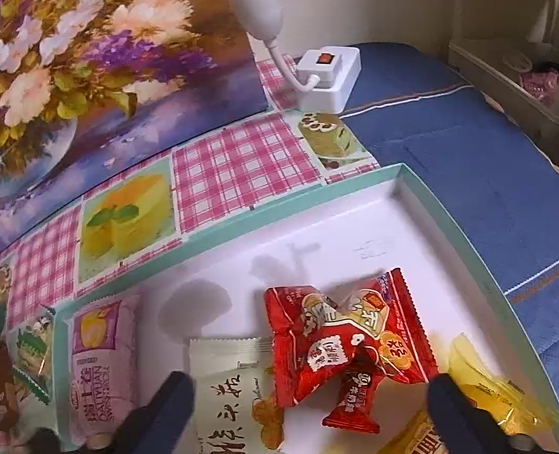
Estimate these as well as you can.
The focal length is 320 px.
Q1. Work out how far the point at (326,282) is from the camera's viewpoint.
(A) 36 centimeters
(B) 20 centimeters
A1. (B) 20 centimeters

Q2. Of the point at (522,226) and the point at (172,100), which lies nearer to the camera?
(A) the point at (172,100)
(B) the point at (522,226)
A2. (B) the point at (522,226)

Q3. What's the distance from my viewpoint to the point at (449,409)?
(A) 13 centimeters
(B) 7 centimeters
(C) 4 centimeters
(D) 23 centimeters
A3. (B) 7 centimeters

Q4. What's the depth to the point at (444,352)?
(A) 16 centimeters
(B) 9 centimeters
A4. (A) 16 centimeters

